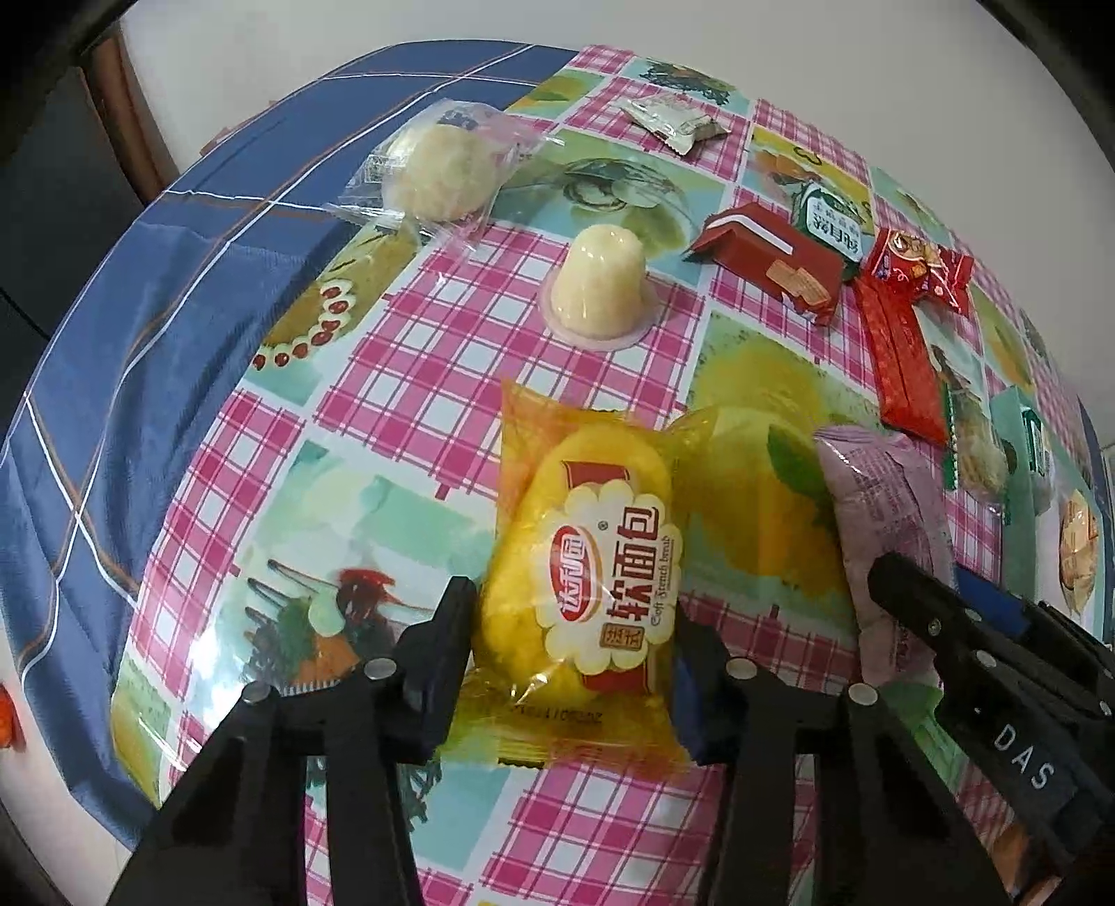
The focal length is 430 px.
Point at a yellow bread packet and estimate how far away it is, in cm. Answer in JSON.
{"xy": [578, 596], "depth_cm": 8.6}
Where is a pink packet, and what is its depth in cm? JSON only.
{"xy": [888, 498], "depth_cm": 11.9}
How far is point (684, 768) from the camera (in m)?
0.113
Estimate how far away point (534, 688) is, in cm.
8.4
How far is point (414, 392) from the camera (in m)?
0.149
